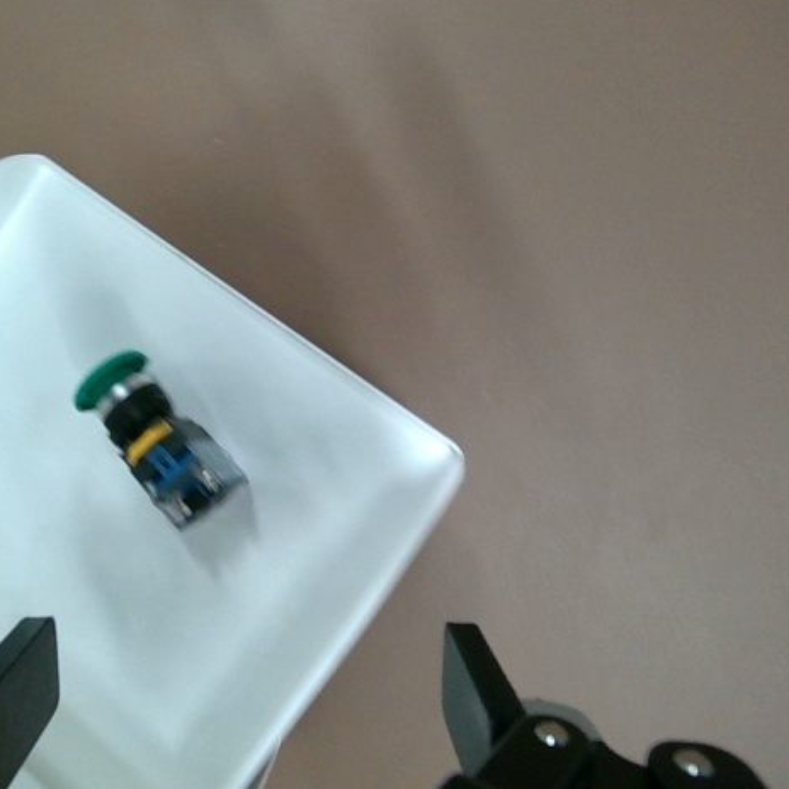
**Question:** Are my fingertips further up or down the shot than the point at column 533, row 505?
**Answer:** Down

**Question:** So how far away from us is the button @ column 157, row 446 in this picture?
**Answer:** Approximately 27.8cm

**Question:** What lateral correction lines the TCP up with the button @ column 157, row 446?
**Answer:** 4.8cm left

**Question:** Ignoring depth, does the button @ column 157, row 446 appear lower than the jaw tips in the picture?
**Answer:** No

